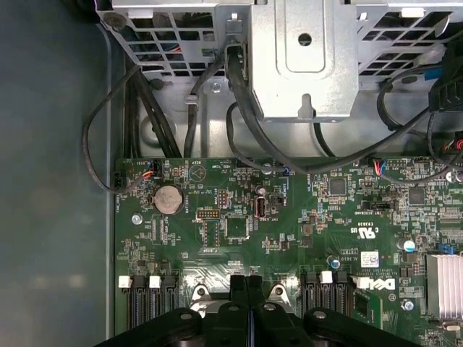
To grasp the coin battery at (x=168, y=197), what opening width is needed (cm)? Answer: 2.2 cm
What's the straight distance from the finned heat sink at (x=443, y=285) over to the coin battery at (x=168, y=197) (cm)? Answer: 20.0 cm
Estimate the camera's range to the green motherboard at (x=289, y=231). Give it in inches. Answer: 8.2 in
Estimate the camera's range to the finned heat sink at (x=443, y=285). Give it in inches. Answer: 7.7 in
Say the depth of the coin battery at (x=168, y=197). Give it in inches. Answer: 8.0 in
